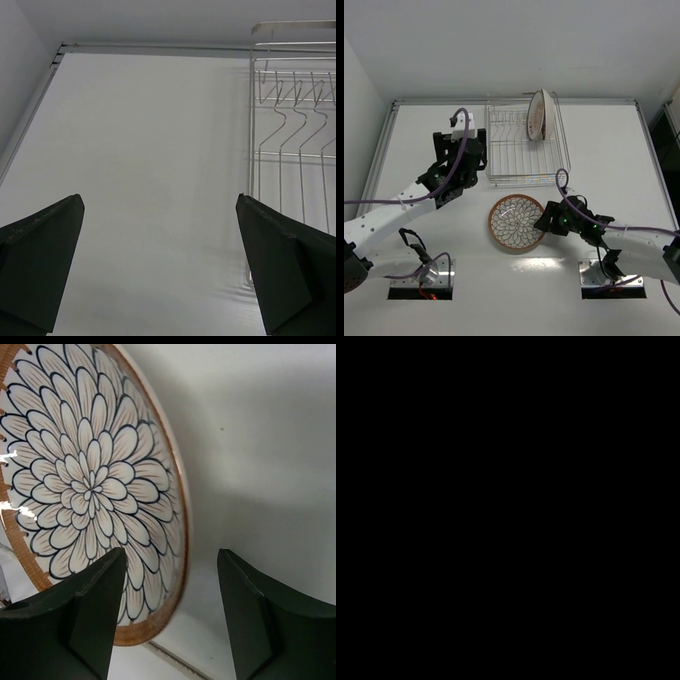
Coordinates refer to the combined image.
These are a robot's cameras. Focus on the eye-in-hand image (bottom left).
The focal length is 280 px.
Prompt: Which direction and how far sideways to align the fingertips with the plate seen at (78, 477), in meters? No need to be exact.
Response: 0.06 m left

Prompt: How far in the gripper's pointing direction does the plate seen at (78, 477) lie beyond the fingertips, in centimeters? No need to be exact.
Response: 7 cm

